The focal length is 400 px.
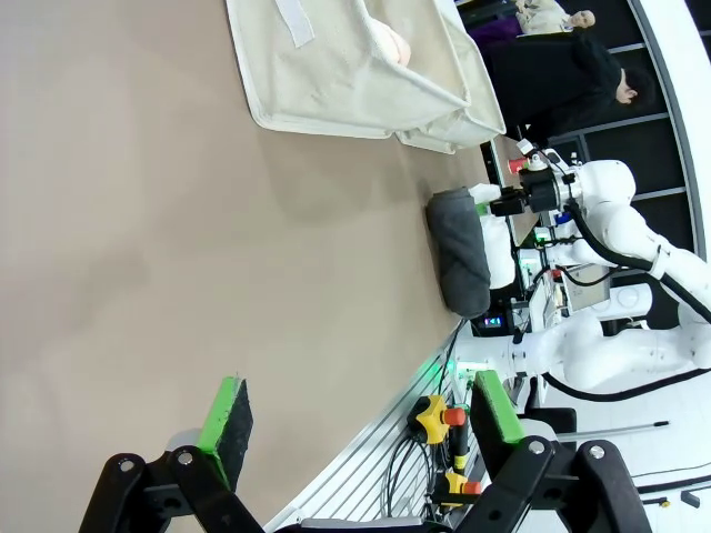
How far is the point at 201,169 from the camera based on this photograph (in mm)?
287

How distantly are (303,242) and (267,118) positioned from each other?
0.122 m

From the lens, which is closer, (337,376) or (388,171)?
(337,376)

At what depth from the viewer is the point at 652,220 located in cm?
327.0

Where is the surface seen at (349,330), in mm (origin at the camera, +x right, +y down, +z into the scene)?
(-6, 60, 416)

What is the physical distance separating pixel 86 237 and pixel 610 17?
15.926ft

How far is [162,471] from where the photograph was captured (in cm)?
9.4

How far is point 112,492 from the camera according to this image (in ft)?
0.263

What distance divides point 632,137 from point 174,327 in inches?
173.15

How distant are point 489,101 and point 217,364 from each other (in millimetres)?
741

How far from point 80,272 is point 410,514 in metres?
0.785

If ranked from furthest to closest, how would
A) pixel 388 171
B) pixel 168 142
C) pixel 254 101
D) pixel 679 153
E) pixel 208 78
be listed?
pixel 679 153
pixel 388 171
pixel 254 101
pixel 208 78
pixel 168 142

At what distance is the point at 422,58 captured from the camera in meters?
0.513

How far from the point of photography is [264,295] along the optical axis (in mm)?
325

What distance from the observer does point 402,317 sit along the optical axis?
51.7cm

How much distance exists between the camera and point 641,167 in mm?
3230

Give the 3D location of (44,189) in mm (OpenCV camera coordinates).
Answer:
(-181, -49, 182)

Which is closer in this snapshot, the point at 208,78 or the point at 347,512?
the point at 208,78

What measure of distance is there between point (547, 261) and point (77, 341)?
2.088 meters

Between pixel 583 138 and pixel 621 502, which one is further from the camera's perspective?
pixel 583 138

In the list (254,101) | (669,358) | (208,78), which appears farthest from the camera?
(669,358)

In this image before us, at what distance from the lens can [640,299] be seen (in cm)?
289.4

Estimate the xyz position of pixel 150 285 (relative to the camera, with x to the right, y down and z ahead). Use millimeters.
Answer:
(-133, 9, 239)
